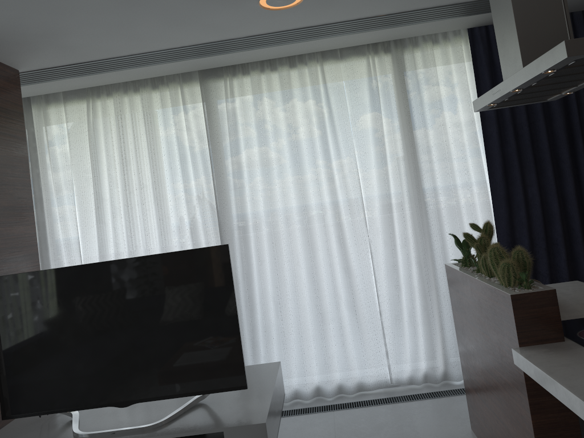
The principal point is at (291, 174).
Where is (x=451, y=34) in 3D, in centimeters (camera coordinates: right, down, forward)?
(121, -105, 380)

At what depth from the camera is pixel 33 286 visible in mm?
2517

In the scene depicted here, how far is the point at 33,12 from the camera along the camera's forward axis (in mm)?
2486

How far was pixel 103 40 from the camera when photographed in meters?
2.97

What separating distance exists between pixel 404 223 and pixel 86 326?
226 cm

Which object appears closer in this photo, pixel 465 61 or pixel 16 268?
pixel 16 268

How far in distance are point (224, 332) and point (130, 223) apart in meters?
1.71

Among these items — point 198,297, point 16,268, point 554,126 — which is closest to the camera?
point 198,297

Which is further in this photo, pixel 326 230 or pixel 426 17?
pixel 326 230

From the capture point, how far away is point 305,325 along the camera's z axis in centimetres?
375

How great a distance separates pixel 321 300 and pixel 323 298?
3 cm

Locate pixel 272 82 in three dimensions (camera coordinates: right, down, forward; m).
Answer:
(-0.15, -0.71, 3.90)

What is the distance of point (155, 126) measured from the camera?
3928mm

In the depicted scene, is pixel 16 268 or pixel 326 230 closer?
pixel 16 268

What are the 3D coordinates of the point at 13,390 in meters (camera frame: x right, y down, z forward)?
(-1.38, 1.07, 2.49)

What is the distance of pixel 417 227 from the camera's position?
3.73m

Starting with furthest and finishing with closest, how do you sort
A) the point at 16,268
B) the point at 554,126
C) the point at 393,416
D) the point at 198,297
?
the point at 554,126, the point at 393,416, the point at 16,268, the point at 198,297

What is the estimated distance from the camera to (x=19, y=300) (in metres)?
2.52

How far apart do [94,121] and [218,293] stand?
2111 millimetres

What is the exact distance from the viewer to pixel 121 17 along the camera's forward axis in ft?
8.82

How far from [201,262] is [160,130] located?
1.77 metres

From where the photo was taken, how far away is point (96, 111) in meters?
3.96

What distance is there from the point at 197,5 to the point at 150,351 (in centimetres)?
178
